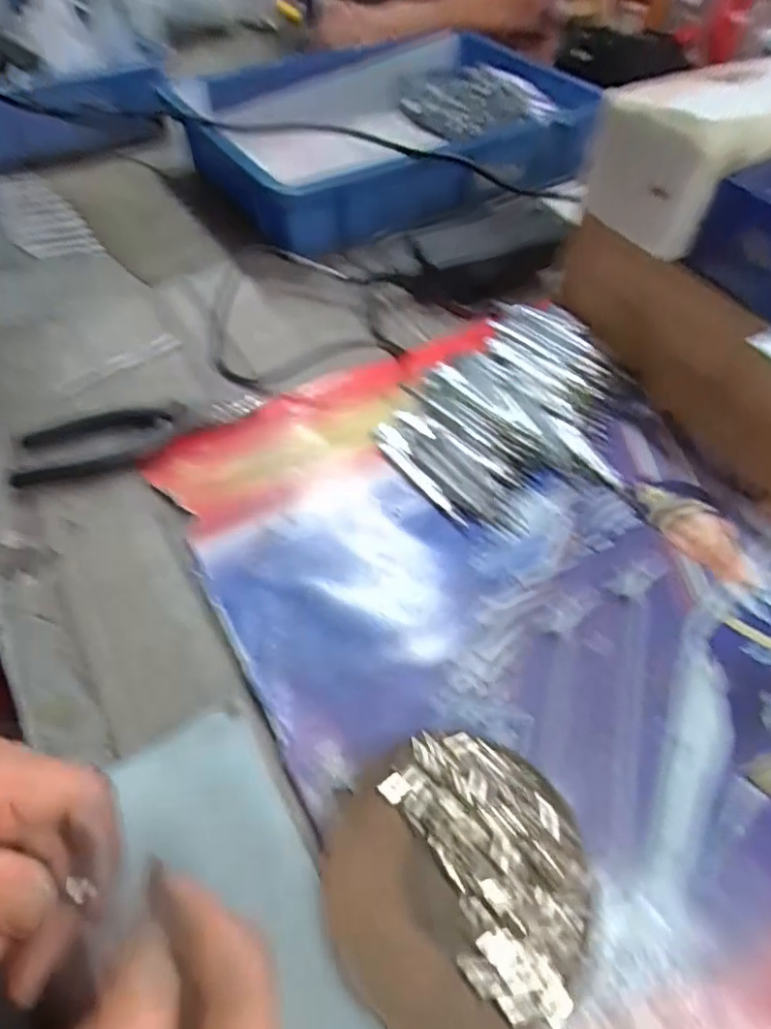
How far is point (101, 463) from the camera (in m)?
0.393
